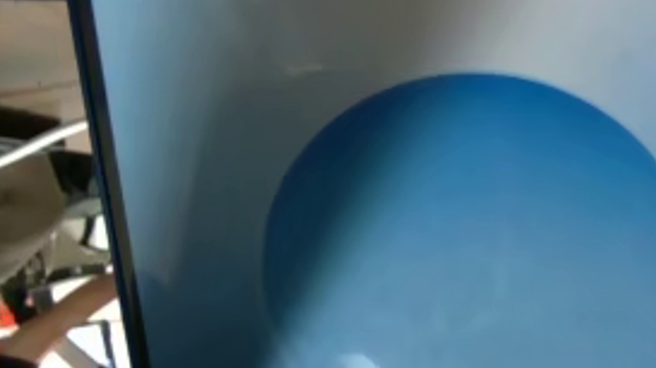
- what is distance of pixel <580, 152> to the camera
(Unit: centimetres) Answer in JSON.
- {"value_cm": 7.6}
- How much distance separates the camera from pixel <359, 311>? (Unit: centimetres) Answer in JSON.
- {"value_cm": 8.7}
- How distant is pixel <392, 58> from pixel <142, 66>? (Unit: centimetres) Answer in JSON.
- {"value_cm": 2.5}
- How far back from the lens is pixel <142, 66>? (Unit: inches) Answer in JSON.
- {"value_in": 3.3}
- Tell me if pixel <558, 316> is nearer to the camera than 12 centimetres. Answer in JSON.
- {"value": true}
